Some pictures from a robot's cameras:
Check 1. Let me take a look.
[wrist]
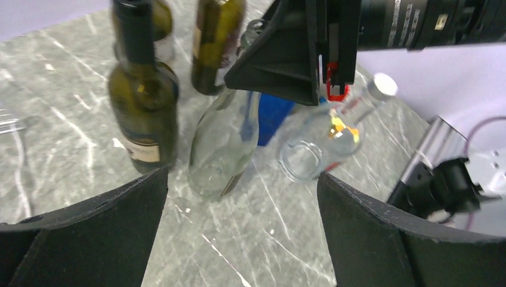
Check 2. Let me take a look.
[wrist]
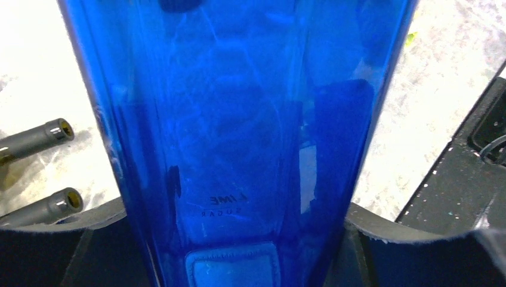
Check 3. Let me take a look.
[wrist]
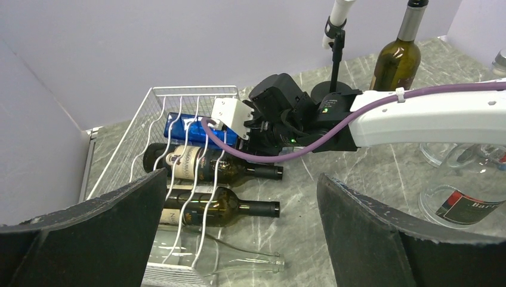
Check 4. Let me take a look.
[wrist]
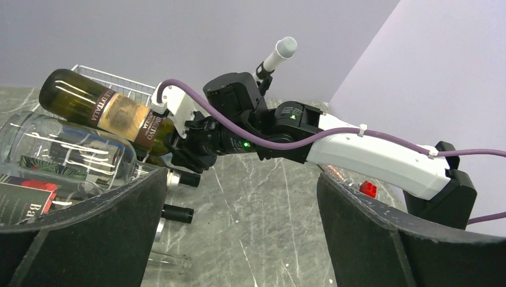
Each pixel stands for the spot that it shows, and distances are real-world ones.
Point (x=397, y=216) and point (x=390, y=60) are 975 mm apart.
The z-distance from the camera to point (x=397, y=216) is 89 mm.
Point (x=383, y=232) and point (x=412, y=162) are 305 mm apart.
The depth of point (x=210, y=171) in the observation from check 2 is 65 mm.
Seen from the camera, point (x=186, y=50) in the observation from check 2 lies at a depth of 52 mm.
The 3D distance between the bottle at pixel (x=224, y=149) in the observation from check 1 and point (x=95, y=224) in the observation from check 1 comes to 215 mm.
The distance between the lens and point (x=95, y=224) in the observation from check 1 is 74 mm.
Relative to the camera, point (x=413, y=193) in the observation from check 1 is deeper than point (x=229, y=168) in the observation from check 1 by 199 mm.
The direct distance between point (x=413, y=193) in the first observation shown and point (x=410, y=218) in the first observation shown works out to 506 mm.
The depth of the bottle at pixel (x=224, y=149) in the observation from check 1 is 287 mm.
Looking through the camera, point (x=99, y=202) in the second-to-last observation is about 89 mm away.
